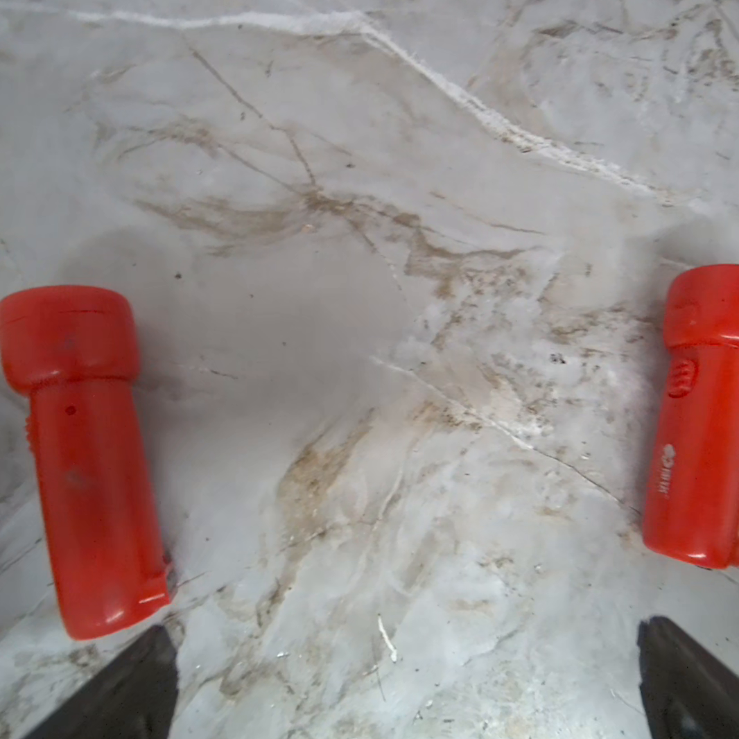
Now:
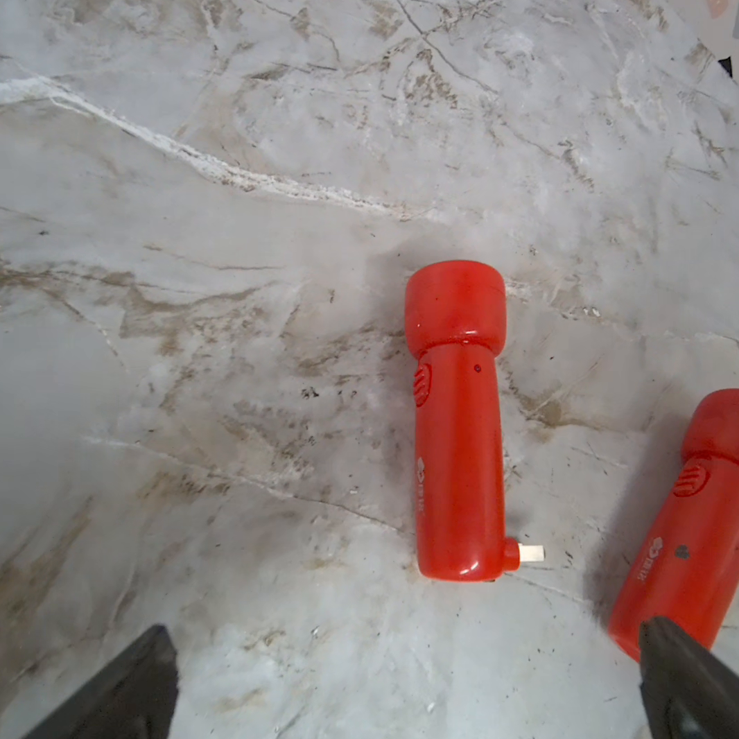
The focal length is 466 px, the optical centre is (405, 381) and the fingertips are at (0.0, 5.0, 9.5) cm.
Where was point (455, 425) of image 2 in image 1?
[710, 422]
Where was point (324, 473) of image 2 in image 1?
[562, 434]
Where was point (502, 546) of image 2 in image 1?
[735, 544]
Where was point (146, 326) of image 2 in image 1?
[426, 268]
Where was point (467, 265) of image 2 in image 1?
out of view
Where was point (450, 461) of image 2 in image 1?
[699, 454]
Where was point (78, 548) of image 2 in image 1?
[360, 448]
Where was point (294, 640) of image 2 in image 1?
[520, 569]
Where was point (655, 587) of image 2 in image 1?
out of view
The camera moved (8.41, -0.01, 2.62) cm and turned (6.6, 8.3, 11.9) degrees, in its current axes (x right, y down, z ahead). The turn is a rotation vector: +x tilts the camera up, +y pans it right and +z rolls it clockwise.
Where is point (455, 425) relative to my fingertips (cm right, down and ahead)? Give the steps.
Match in image 1: (710, 422)
Lens distortion: small
Corrected for the turn = (710, 422) rotated by (-6.6, -8.3, -11.9) degrees = (631, 418)
Disparity in x = 631 - 455 = 176 px
Pixels from centre = 631 - 405 = 226 px
Depth = (focal length × move right - pixels from centre × move ahead) / disparity = (466 × 8.41 - 226 × 2.62) / 176 = (3919.06 - 592.12) / 176 = 3326.94 / 176 = 18.9 cm
Right of the camera = (x - centre x) × depth / focal length = (455 - 405) × 18.9 / 466 = 2.0 cm
Down from the camera = (y - centre y) × depth / focal length = (425 - 381) × 18.9 / 466 = 1.8 cm
From the fingertips = (right, down, depth) - fingertips = (2.0, 1.8, 18.9) - (0.0, 5.0, 9.5) = (2.0, -3.2, 9.4) cm
Between the fingers? no
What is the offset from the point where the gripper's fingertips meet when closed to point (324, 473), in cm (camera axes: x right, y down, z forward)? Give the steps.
Match in image 1: (562, 434)
Lens distortion: small
Corrected for the turn = (562, 434) rotated by (-6.6, -8.3, -11.9) degrees = (505, 460)
Disparity in x = 505 - 324 = 181 px
Pixels from centre = 505 - 405 = 100 px
Depth = (focal length × move right - pixels from centre × move ahead) / disparity = (466 × 8.41 - 100 × 2.62) / 181 = (3919.06 - 262) / 181 = 3657.06 / 181 = 20.2 cm
Right of the camera ≈ -3.5 cm
Down from the camera ≈ 3.7 cm
From the fingertips = (right, down, depth) - fingertips = (-3.5, 3.7, 20.2) - (0.0, 5.0, 9.5) = (-3.5, -1.3, 10.7) cm
Between the fingers? no
